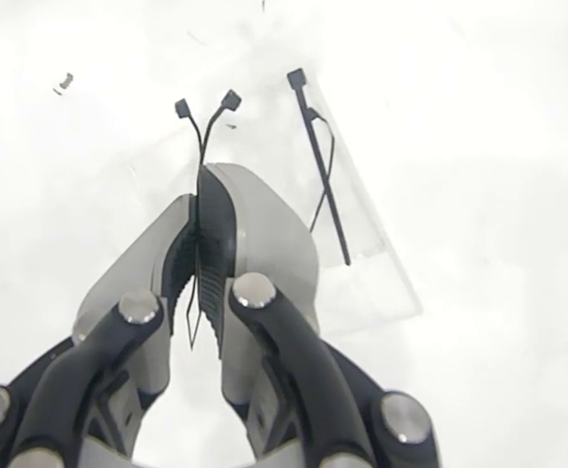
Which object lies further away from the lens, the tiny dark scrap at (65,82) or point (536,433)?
point (536,433)
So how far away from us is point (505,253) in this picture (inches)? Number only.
7.4
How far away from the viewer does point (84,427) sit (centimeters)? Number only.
6.5
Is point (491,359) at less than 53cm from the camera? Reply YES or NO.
YES
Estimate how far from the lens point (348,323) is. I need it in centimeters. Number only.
20.5
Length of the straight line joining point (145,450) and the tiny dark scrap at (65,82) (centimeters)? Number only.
21.5
